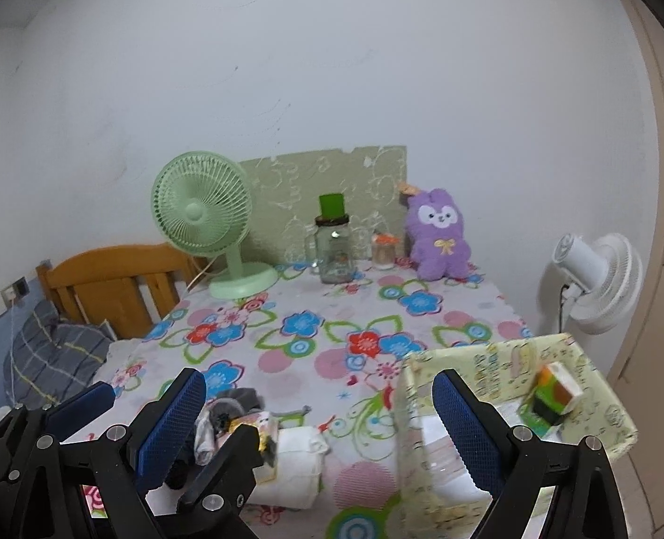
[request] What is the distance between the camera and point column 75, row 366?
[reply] 61.6 cm.
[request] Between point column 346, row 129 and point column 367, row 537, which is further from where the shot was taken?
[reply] Point column 346, row 129.
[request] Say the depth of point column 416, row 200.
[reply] 63.7 cm.
